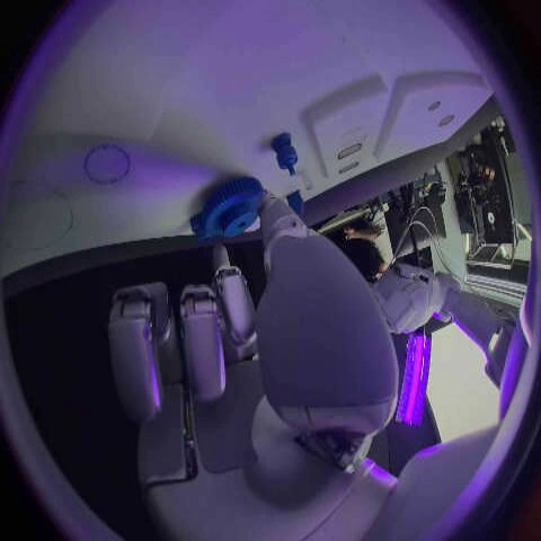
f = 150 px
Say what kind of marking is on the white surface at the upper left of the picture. A thin drawn circle
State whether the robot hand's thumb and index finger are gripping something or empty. Gripping something
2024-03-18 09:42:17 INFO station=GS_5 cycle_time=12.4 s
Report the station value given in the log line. The station value in the log line is GS_5.
is the point near (231, 207) more distant from the lens than the point near (282, 148)
Yes or no? yes
Which of point (268, 150) or point (230, 105) is the shorter distance from the camera? point (230, 105)
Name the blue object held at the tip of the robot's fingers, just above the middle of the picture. A blue gear
